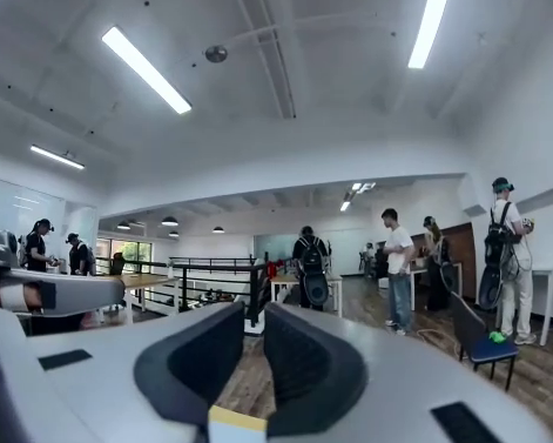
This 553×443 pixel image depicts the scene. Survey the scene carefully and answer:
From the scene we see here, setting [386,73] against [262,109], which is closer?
[386,73]

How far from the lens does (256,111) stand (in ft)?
9.56

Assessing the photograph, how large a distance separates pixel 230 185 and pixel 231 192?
139 millimetres

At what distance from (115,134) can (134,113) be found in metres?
1.03

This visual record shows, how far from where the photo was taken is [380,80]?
2141 millimetres

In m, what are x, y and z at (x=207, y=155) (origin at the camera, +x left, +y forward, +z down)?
(1.341, 3.151, -1.291)

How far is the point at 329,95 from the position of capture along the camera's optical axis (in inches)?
100.40

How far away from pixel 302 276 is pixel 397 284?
140.3 cm

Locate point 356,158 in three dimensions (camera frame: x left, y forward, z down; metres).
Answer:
(-1.273, 2.603, -0.984)

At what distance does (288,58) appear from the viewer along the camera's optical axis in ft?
6.08

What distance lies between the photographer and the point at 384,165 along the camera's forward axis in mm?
2492

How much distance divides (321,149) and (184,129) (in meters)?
2.82

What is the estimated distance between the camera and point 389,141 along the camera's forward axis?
2534mm

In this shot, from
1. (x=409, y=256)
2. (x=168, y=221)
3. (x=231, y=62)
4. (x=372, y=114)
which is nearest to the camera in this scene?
(x=231, y=62)

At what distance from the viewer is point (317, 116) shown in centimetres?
284.0

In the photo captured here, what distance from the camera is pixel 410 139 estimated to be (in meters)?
2.46

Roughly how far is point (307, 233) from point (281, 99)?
2.28 m

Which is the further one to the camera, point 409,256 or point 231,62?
point 409,256

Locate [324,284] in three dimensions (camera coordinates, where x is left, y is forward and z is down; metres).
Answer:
(-0.693, 2.441, 0.902)

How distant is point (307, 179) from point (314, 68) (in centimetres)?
165.9

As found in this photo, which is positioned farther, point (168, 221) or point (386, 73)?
point (168, 221)

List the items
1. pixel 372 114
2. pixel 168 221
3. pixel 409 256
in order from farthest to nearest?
pixel 168 221, pixel 372 114, pixel 409 256

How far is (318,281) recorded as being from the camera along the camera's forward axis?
8.096ft
